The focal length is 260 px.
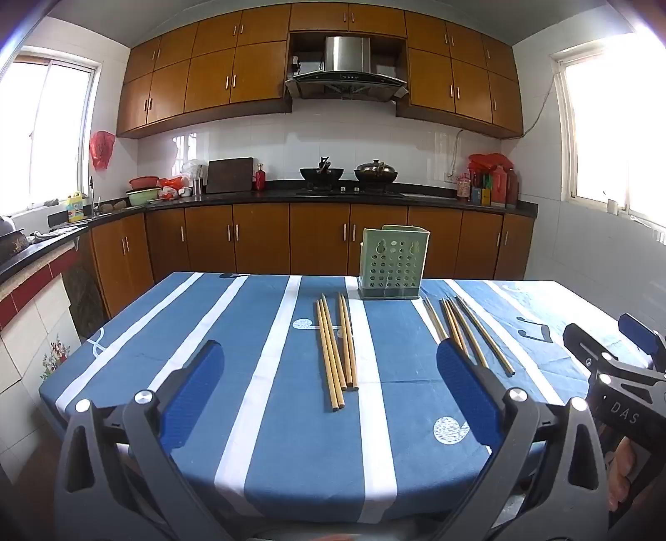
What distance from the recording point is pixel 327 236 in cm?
159.5

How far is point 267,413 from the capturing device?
23.7 cm

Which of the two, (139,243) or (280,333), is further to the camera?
(139,243)

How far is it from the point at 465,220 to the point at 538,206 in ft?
2.45

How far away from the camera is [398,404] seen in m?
0.25

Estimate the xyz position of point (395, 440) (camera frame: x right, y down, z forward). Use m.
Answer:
(0.062, 0.166, 0.207)

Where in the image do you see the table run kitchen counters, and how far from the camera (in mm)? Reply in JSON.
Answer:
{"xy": [333, 196], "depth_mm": 1532}

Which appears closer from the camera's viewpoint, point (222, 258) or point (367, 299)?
point (367, 299)

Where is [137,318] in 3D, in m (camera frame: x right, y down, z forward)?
(-0.366, 0.089, 0.373)

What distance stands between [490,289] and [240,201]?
4.735 ft

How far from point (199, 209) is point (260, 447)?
1648 mm

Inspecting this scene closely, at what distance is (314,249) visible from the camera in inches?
63.89

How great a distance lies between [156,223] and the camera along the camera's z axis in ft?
4.99

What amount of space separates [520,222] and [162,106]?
298.6cm

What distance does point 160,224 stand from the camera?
1526 mm

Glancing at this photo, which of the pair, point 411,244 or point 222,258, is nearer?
point 411,244

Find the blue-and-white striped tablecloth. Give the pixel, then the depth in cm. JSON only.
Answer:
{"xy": [208, 333], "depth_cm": 36.4}

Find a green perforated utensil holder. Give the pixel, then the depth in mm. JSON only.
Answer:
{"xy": [391, 263], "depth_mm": 486}

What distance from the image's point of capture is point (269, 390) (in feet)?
0.88

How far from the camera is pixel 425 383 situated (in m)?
0.28
